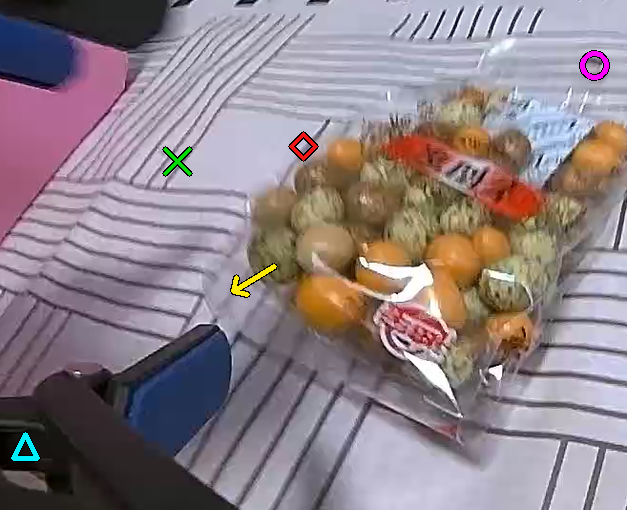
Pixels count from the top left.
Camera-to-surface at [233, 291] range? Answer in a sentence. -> Measured from the camera, the surface at [233, 291] is 26.7 cm away.
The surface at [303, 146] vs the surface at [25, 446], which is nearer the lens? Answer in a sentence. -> Weighing the surface at [303, 146] against the surface at [25, 446] for camera distance, the nearer is the surface at [25, 446].
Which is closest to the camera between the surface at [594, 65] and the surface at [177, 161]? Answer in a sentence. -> In the depth comparison of the surface at [594, 65] and the surface at [177, 161], the closer one is the surface at [594, 65].
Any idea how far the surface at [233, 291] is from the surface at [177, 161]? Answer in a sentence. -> The surface at [233, 291] and the surface at [177, 161] sit about 9.9 cm from each other.
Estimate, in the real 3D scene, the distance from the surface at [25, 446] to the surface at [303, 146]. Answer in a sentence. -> As the crow flies, the surface at [25, 446] to the surface at [303, 146] is 24.2 cm.
